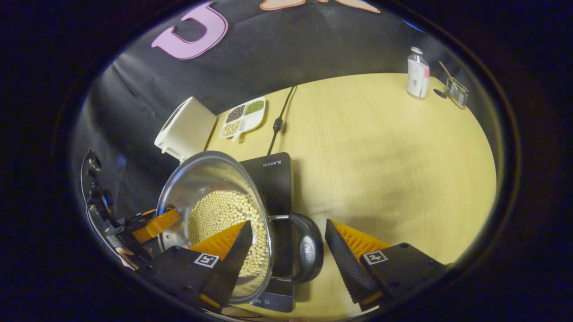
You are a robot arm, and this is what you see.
Query: Estimate depth: the spot at [170, 115].
Result: 0.393 m or so.
Query: How far away does the spot at [256, 136] sit from the point where this was shot?
Result: Estimated at 0.308 m.
Query: Which of these is closer to the viewer: the spot at [353, 169] or the spot at [251, 77]?
Result: The spot at [353, 169], I think.
